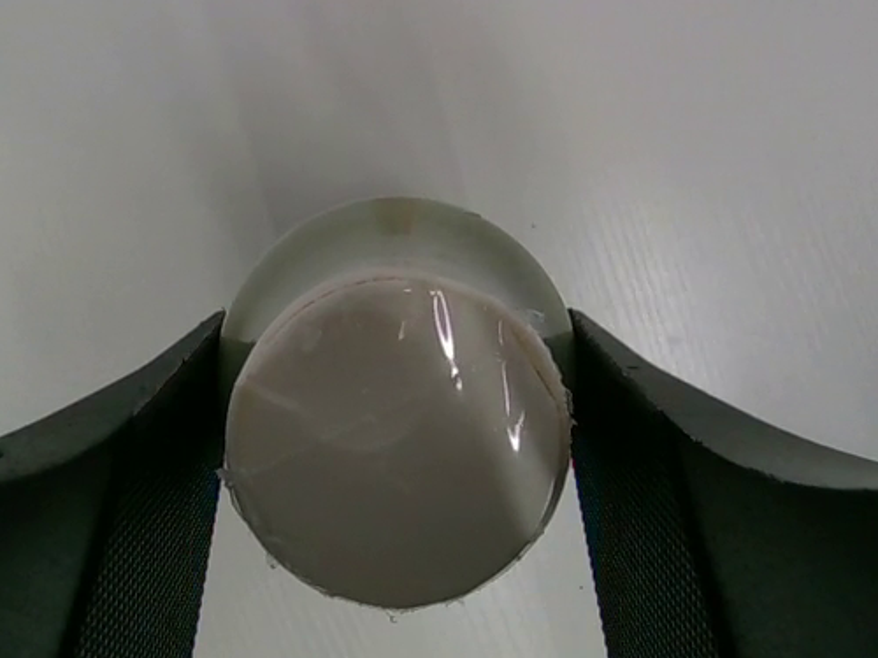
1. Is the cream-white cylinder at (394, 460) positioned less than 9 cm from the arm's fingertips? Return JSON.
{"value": true}
